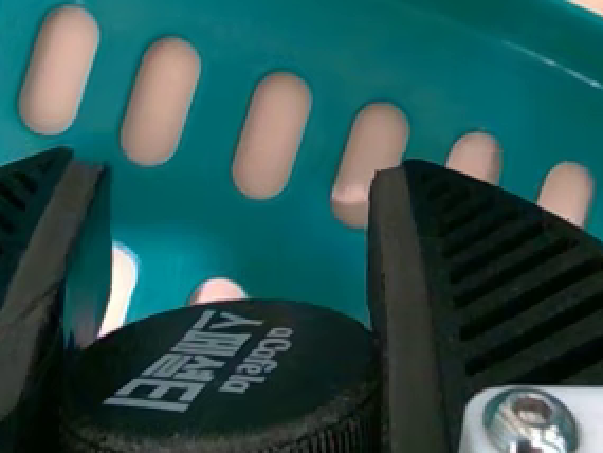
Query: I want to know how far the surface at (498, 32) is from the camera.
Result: Roughly 0.141 m.
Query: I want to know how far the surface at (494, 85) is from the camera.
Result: Roughly 0.145 m.
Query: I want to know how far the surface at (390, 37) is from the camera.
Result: Roughly 0.142 m.
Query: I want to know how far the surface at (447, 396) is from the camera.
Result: Roughly 0.080 m.
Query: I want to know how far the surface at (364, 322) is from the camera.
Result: Roughly 0.150 m.
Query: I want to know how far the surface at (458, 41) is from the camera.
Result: Roughly 0.143 m.
